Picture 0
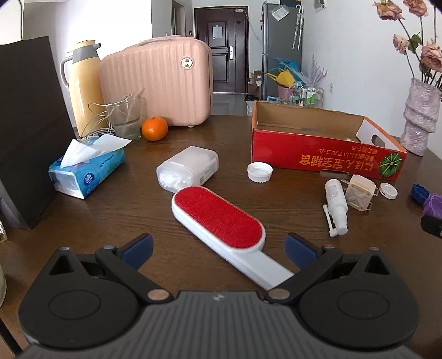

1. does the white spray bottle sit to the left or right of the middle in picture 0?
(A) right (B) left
A
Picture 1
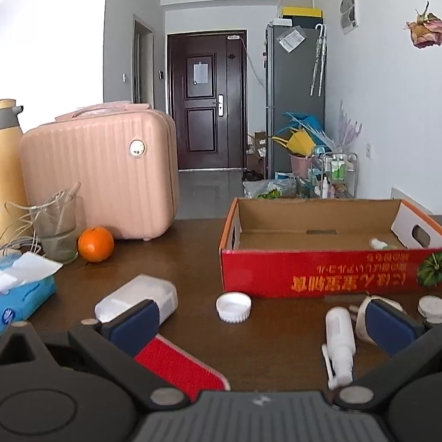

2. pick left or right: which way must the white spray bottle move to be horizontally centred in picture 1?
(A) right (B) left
B
